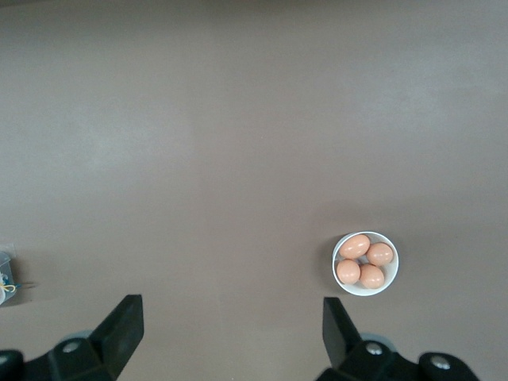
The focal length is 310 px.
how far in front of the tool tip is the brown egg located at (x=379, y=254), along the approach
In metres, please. approx. 0.36 m
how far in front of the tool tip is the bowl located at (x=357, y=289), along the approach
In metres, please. approx. 0.36 m
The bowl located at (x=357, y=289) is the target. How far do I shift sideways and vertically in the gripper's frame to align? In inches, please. right by 8 in and down by 6 in
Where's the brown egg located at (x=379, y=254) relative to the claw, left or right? right
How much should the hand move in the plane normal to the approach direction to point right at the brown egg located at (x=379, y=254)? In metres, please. right by 0.23 m and down by 0.09 m
